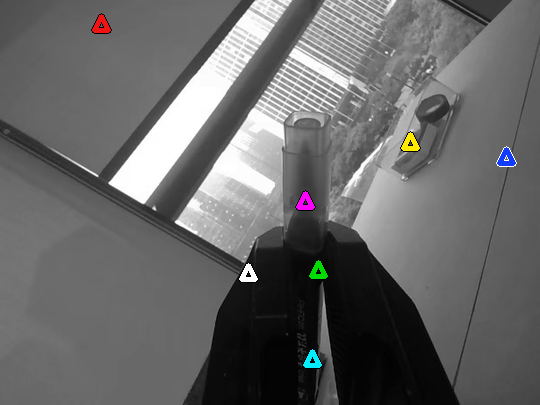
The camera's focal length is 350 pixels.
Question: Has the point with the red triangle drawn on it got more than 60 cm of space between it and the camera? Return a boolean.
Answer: True

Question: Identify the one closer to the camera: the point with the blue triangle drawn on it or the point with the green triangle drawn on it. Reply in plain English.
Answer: The point with the green triangle drawn on it is closest.

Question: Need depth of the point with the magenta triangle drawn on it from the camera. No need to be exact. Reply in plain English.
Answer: Depth: 8 cm.

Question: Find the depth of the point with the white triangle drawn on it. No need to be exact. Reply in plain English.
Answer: It's 8 cm away.

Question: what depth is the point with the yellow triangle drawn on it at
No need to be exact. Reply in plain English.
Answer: About 53 cm.

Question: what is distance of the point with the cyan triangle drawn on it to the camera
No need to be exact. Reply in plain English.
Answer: 10 cm from the camera.

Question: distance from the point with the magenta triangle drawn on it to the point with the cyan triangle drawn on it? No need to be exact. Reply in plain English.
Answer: It comes to 5 cm.

